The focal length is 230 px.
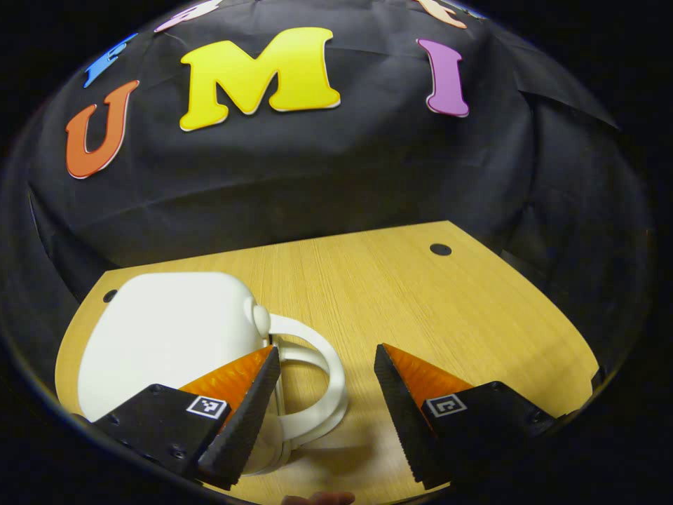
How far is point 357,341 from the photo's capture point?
283mm

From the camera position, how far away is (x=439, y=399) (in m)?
0.068

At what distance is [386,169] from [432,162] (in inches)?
5.33

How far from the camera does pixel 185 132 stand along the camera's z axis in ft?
1.061

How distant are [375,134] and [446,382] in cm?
50.9

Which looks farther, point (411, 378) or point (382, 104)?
point (382, 104)

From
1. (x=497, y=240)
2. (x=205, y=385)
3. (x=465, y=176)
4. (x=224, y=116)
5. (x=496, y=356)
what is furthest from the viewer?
(x=497, y=240)

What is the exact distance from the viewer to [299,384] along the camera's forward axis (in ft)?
0.748

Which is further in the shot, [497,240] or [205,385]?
[497,240]

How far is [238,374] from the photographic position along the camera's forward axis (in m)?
0.099

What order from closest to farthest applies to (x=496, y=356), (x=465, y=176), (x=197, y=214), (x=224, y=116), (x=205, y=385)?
(x=205, y=385)
(x=496, y=356)
(x=224, y=116)
(x=197, y=214)
(x=465, y=176)

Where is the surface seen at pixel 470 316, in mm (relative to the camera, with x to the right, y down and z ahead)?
(218, 117, 302)

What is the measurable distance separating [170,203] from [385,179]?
0.516 meters

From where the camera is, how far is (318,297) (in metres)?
0.366

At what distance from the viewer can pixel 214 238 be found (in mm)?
479

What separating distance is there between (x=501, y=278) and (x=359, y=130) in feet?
1.536

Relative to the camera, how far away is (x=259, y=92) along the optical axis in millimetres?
322

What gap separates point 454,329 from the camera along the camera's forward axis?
0.938ft

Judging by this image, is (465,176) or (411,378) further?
(465,176)

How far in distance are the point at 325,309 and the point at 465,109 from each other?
0.664 metres

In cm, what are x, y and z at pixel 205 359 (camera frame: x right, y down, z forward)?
(-10.0, 9.3, 13.0)

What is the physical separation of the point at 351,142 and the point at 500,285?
46.1cm

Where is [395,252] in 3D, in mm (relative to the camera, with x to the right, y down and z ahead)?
(130, -1, 481)
